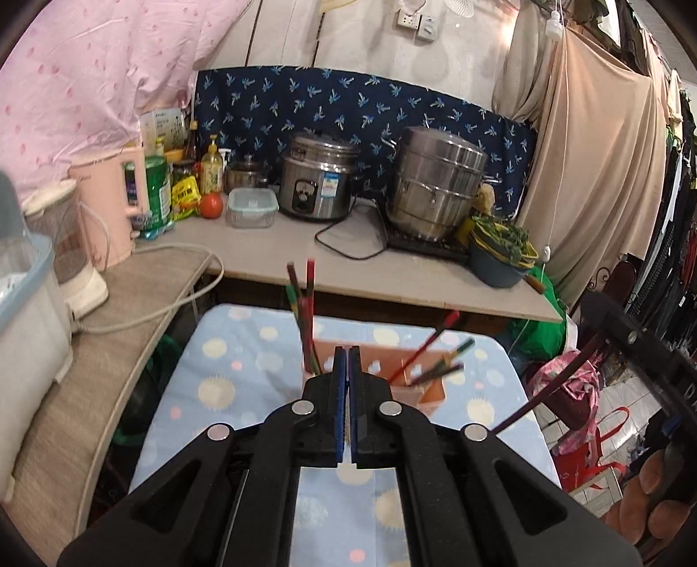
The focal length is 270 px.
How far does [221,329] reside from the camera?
48.1cm

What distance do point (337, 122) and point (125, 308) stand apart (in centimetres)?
91.9

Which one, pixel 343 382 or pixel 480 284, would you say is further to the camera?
pixel 480 284

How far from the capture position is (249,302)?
66.2 centimetres

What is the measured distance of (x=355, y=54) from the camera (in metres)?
0.822

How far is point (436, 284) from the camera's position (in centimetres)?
69.8

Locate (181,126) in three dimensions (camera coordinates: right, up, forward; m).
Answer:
(-0.664, 0.625, 0.803)

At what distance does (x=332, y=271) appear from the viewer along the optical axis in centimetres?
64.8

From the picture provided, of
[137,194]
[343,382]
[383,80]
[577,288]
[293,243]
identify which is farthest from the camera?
[577,288]

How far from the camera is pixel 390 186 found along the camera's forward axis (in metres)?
0.810

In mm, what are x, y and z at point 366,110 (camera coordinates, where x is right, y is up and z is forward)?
(69, 647, 873)

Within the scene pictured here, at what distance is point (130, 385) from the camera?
271mm

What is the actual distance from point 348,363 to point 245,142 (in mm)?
1132

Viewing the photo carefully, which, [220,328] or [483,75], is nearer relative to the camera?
[220,328]

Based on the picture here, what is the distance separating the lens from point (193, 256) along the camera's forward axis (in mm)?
538

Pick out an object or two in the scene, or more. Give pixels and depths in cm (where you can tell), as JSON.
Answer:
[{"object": "rice cooker", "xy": [318, 183], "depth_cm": 75.9}, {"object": "steel steamer pot", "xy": [438, 181], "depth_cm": 68.2}, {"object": "pink kettle", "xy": [111, 207]}, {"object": "pink perforated utensil holder", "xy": [429, 392]}, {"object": "counter", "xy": [267, 243], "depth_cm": 69.3}, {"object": "blue dotted tablecloth", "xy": [240, 372], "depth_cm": 41.3}]

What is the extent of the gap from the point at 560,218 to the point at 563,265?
27.8 centimetres

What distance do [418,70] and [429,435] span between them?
1.254 meters
